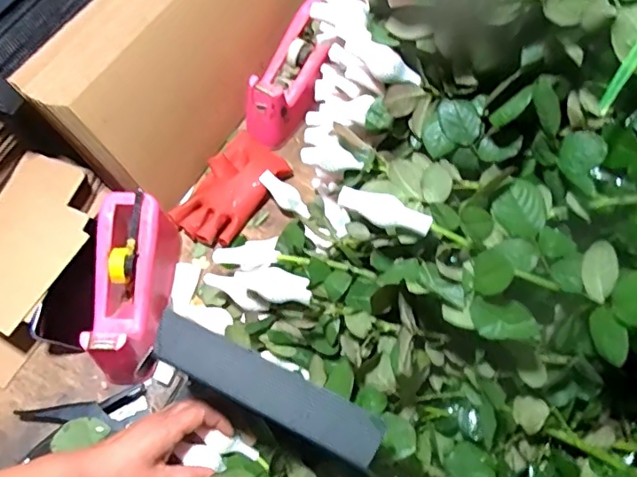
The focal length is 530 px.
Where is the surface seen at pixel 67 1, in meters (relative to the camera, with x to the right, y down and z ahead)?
(-0.281, -0.266, 0.597)

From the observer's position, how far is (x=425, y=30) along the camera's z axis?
50.6cm

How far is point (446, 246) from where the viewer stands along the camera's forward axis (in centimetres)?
50.0

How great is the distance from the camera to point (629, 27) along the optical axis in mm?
408

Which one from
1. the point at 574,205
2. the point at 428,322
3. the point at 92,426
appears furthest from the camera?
the point at 92,426

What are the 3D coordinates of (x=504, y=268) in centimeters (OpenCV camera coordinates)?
(15.6, 2.5, 44.5)

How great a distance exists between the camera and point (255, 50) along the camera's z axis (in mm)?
729

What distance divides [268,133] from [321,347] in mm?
339

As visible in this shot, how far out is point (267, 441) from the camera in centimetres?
58.7

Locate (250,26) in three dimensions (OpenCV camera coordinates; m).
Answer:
(-0.090, -0.283, 0.709)

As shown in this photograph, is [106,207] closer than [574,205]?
No

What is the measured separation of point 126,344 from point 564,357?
44.8 centimetres

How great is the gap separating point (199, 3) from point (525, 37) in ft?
1.256

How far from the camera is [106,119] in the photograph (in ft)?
2.040

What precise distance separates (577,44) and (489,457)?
0.375 m

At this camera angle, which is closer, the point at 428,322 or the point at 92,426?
the point at 428,322

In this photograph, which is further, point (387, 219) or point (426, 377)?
point (426, 377)

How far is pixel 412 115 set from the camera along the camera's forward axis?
538 mm

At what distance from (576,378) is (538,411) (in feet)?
0.167

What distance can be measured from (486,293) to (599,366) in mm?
173

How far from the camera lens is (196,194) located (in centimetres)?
71.7

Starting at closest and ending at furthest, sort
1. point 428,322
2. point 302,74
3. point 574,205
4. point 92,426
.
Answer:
point 574,205 < point 428,322 < point 92,426 < point 302,74

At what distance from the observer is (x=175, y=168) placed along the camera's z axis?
29.45 inches
